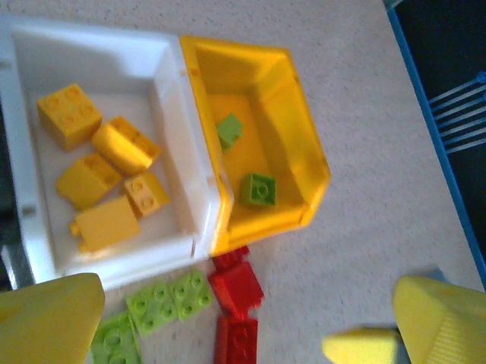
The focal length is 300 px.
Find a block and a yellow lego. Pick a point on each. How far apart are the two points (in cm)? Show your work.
Block: pixel (107, 224), depth ~ 21.7 cm
Yellow lego: pixel (70, 117), depth ~ 21.5 cm
Difference across the image ~ 8.3 cm
Depth difference = 21.7 - 21.5 = 0.2 cm
Total distance = sqrt(difference across the image**2 + depth difference**2) = sqrt(8.3**2 + 0.2**2) = 8.3 cm
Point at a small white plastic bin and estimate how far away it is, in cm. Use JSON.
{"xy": [132, 72], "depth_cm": 25.3}
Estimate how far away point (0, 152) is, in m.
0.16
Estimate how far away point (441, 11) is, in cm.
58.9
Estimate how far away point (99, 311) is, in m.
0.09
